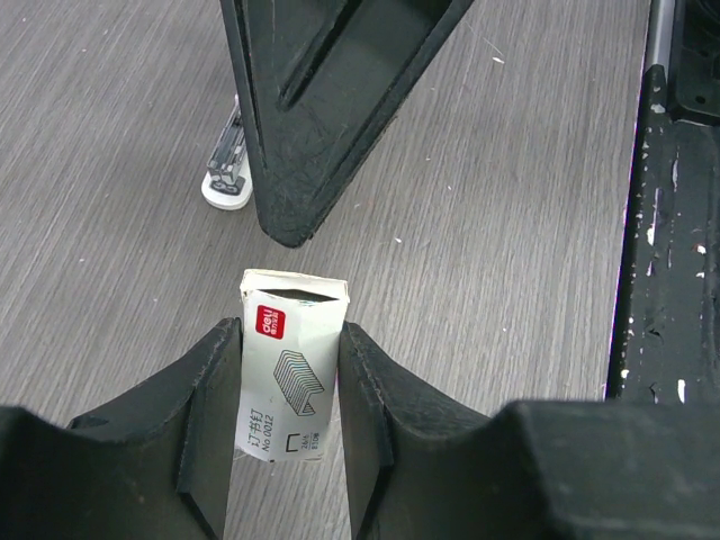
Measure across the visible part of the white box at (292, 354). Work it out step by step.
Physical span ≈ 5.7 cm
Endpoints: (289, 459), (295, 273)
Span in pixels = √((295 - 289)² + (459 - 273)²) = 186 px
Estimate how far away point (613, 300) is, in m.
0.275
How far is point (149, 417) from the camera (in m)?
0.075
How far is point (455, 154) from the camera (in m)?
0.311
